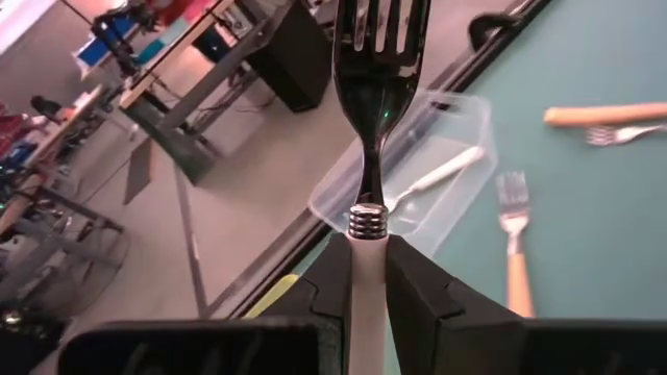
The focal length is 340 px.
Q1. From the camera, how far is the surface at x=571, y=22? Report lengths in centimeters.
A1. I'd estimate 43.2 cm.

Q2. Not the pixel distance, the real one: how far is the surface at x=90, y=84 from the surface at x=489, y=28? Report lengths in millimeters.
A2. About 5789 mm.

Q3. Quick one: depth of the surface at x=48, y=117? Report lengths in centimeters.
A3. 475.9 cm, roughly.

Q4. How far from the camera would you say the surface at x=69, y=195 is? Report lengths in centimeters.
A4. 498.6 cm, roughly.

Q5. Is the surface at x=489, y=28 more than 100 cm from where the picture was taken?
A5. nope

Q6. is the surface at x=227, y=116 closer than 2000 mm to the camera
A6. nope

